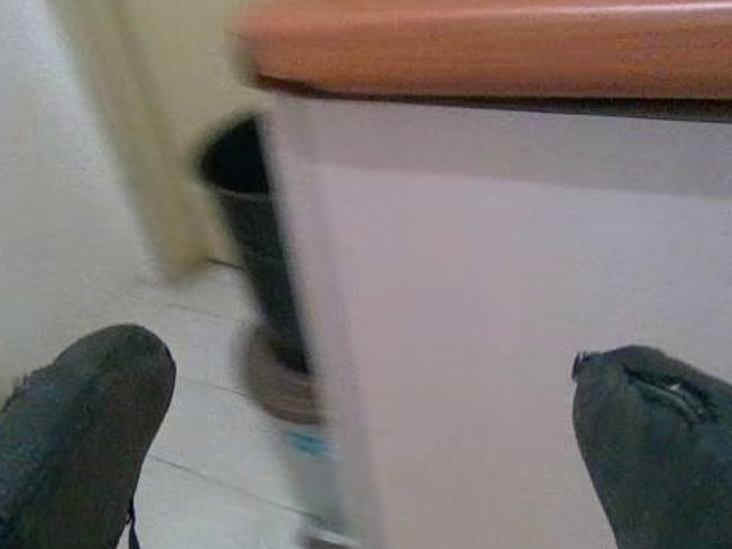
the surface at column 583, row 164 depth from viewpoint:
0.340 m.
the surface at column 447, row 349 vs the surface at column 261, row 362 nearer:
The surface at column 447, row 349.
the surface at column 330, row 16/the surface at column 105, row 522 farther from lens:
The surface at column 330, row 16.
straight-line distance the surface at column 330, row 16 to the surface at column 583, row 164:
0.150 m.
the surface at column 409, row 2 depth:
0.332 m.
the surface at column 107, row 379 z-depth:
0.076 m.
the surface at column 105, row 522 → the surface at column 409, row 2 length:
0.310 m.
